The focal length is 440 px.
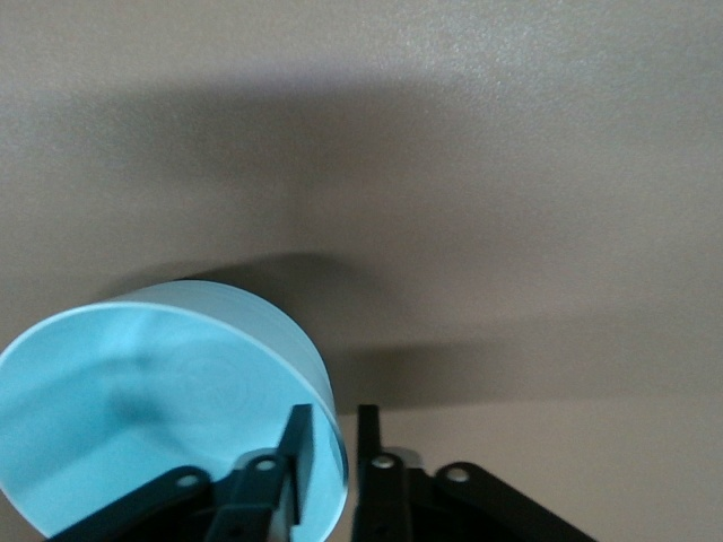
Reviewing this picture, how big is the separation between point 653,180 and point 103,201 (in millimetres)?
191

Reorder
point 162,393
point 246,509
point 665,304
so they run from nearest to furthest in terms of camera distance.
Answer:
point 246,509, point 665,304, point 162,393

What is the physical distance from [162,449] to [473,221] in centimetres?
16.4

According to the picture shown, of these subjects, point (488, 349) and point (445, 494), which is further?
point (488, 349)

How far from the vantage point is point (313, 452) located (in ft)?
0.533

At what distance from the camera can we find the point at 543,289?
160 mm

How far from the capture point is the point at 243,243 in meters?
0.162

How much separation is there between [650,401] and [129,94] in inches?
8.88

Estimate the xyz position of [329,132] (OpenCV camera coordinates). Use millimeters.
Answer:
(-12, -47, 146)

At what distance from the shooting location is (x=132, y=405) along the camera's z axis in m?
0.186

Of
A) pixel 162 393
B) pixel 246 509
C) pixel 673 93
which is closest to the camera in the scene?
pixel 246 509

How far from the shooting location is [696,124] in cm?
13.8

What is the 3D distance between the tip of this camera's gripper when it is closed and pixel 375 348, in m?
0.035

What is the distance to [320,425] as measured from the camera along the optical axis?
0.175 meters

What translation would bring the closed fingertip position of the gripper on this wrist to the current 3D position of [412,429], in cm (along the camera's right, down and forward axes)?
(3.2, 0.8, 2.4)

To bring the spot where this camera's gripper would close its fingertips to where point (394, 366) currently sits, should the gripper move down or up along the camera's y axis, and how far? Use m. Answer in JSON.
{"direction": "up", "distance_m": 0.022}

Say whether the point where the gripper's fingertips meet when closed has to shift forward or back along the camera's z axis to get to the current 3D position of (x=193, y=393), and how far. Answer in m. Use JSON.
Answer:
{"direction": "forward", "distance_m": 0.021}

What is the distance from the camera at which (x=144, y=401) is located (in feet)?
0.611

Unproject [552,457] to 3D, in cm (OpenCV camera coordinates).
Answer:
(8.2, 8.0, 18.8)

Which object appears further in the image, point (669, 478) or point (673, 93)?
point (669, 478)

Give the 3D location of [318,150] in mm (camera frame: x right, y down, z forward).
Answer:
(-16, -42, 149)

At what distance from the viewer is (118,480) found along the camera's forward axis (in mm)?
178

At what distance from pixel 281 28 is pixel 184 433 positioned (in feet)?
0.542

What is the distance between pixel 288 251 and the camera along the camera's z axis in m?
0.163

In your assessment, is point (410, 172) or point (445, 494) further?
point (410, 172)

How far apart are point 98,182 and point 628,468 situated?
0.242 m

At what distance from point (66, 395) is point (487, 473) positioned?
6.08 inches
